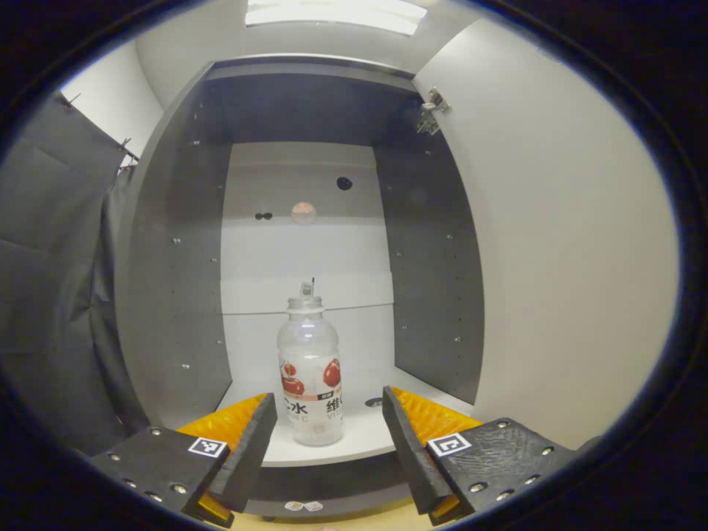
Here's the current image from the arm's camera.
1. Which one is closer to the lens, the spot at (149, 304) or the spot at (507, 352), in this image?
Pretty sure it's the spot at (149, 304).
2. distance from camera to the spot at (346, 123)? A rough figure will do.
46 centimetres from the camera.
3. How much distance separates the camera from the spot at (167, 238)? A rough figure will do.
Roughly 20 centimetres from the viewpoint.
